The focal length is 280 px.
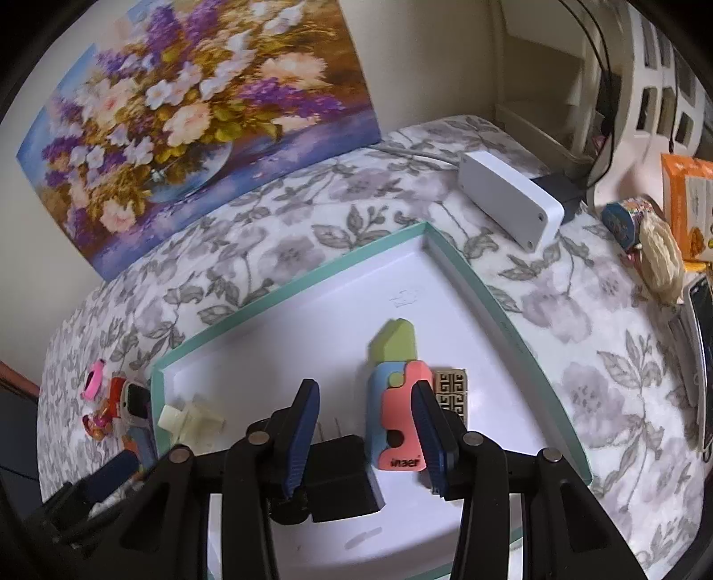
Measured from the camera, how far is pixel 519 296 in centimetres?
19.5

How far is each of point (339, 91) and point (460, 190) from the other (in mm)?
205

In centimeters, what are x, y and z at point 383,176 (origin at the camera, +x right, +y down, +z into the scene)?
(2.6, -16.2, 29.3)

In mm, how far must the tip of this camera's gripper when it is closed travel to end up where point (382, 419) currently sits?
40

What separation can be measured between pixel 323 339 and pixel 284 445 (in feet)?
0.454

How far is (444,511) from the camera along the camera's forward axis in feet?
0.450

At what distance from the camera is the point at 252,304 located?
0.686ft

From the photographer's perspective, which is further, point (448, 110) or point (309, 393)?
point (448, 110)

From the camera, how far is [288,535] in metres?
0.146

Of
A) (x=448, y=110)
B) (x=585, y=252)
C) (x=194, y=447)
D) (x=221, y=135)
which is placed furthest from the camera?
(x=448, y=110)

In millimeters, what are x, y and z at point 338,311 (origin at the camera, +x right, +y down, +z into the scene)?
(-19, -2, 221)

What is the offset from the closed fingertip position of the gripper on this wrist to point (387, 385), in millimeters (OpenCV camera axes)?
(15, 8, 37)

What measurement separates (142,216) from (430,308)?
0.450m

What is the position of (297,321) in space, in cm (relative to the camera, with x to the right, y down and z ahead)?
(-5.4, 0.6, 22.5)

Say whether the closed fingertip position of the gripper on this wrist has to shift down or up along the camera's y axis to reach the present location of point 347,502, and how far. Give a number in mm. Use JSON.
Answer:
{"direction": "down", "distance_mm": 69}

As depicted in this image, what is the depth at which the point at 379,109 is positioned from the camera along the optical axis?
335 mm

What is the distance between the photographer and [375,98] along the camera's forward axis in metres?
0.322

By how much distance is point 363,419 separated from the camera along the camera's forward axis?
7.00 inches

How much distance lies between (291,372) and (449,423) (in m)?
0.147

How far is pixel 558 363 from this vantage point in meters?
0.163

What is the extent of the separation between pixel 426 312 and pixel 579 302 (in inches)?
5.45

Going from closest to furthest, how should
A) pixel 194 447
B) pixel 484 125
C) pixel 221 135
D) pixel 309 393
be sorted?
pixel 309 393 < pixel 194 447 < pixel 221 135 < pixel 484 125

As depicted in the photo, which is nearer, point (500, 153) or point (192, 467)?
point (192, 467)

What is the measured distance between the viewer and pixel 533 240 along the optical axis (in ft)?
0.644

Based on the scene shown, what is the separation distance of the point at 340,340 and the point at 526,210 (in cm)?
18.8

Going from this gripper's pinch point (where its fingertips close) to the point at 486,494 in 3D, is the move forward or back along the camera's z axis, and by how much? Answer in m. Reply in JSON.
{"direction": "back", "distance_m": 0.078}

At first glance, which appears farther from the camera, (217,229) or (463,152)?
(217,229)
